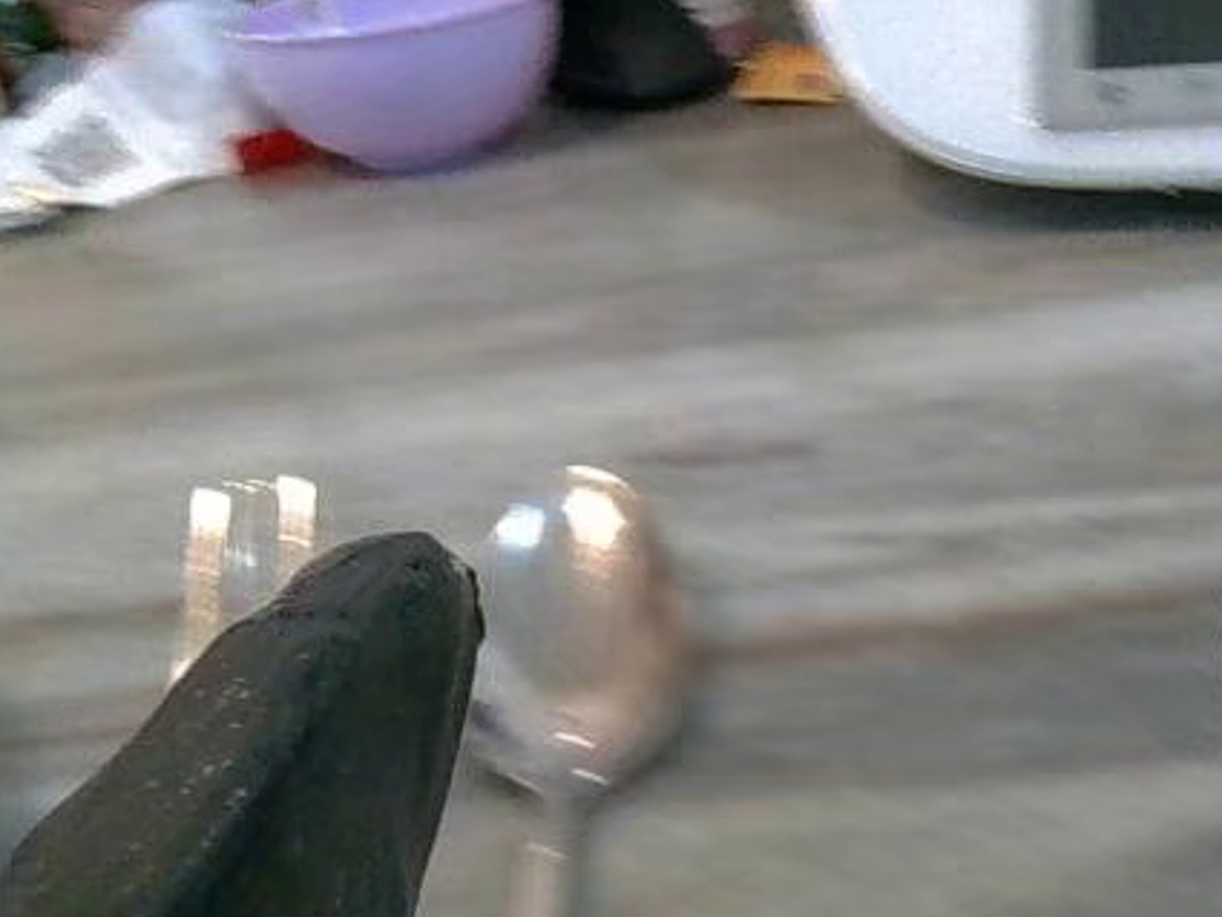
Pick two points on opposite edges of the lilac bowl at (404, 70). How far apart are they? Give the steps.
Physical span ≈ 12.4 cm
Edges: (253, 91), (552, 51)
Span in the image = √((552 - 253)² + (91 - 51)²) = 302 px
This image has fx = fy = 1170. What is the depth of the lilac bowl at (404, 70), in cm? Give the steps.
Depth = focal length × physical span / span in the image = 1170 × 12.4 / 302 = 48.0 cm
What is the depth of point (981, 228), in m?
0.373
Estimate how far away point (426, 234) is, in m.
0.429
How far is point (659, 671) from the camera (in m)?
0.212
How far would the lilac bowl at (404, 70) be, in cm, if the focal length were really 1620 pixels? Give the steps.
Depth = focal length × physical span / span in the image = 1620 × 12.4 / 302 = 66.5 cm
